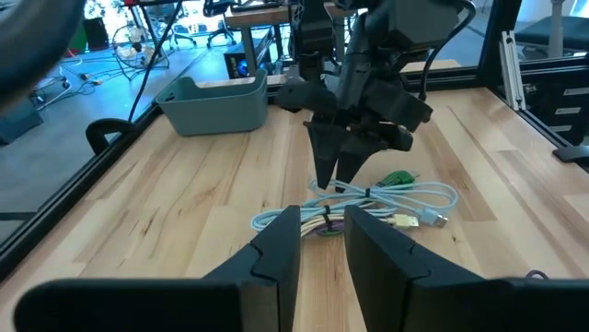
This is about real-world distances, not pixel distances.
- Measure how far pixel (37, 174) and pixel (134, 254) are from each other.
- The 3D distance between pixel (37, 174) and pixel (134, 254) comes to 274.7 centimeters.
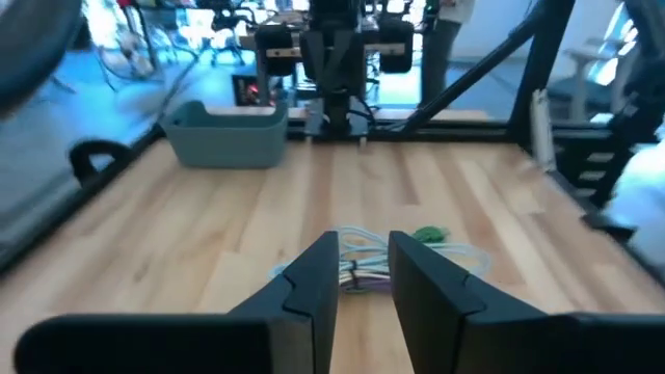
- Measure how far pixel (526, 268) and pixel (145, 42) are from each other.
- The 3D distance between pixel (526, 268) and pixel (145, 42) comes to 489.7 centimeters.
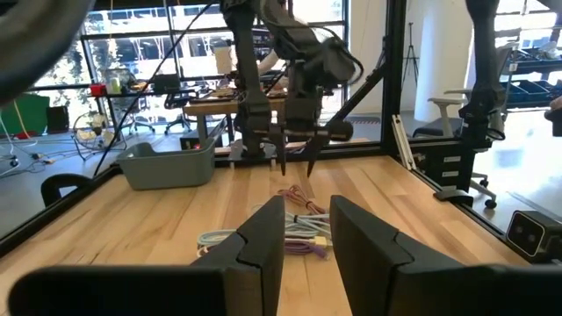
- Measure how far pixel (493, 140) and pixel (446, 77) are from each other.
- The 3D distance between pixel (493, 140) and pixel (446, 77) comes to 334.3 centimeters.
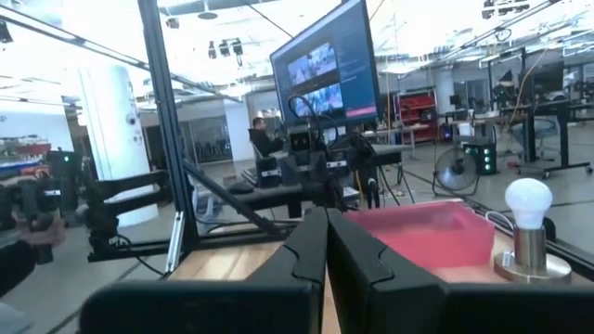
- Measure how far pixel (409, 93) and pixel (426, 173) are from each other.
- The 3D distance between pixel (409, 93) and pixel (426, 173) comes to 141.3 centimeters.
